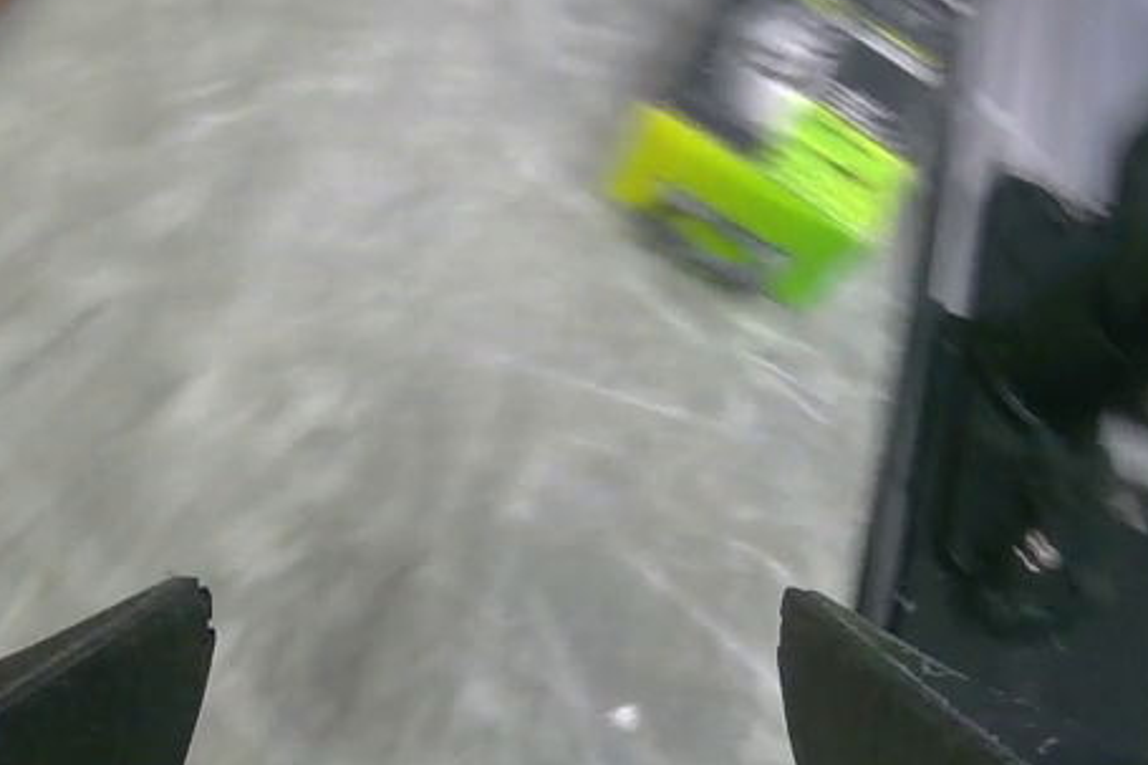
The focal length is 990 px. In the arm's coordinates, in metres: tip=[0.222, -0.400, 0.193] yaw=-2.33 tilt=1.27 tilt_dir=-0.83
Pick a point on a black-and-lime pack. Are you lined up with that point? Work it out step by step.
Black-and-lime pack: pixel (773, 162)
Spot straight below the gripper: (387, 750)
Gap right in the picture ~ 0.121 m
Gap up in the picture ~ 0.204 m
Picture right, in the arm's axes = (cos(yaw), sin(yaw)) = (cos(-2.33), sin(-2.33)) = (-0.688, -0.725)
Picture up, in the arm's axes = (-sin(yaw), cos(yaw)) = (0.725, -0.688)
Move = gap right * picture right + gap up * picture up = 0.121 * (-0.688, -0.725) + 0.204 * (0.725, -0.688) = (0.065, -0.228) m
Goal = tip + move = (0.222, -0.400) + (0.065, -0.228) = (0.287, -0.628) m
Length of the move = sqrt(0.065**2 + (-0.228)**2) = 0.237 m
Lined up (within 0.02 m)? 0.237 >= 0.02, so no
